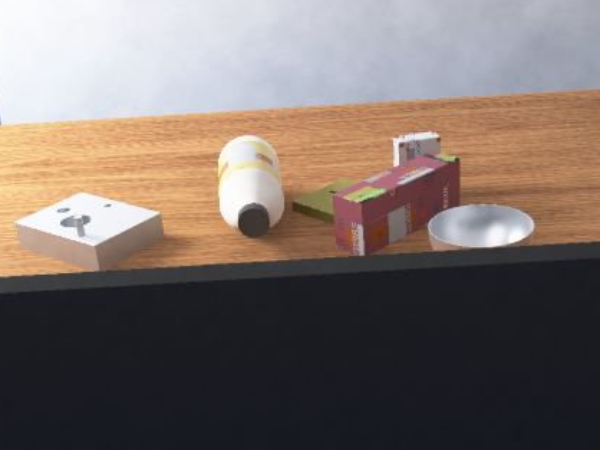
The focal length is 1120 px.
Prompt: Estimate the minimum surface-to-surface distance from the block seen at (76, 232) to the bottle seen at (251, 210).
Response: 5.7 centimeters

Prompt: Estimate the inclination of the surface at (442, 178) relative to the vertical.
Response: 0 degrees

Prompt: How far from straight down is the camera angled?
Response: 67 degrees

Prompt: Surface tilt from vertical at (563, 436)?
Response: 0 degrees

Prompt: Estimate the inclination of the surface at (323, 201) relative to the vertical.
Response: 89 degrees

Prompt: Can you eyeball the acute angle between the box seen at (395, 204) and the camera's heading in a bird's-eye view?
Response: 48 degrees

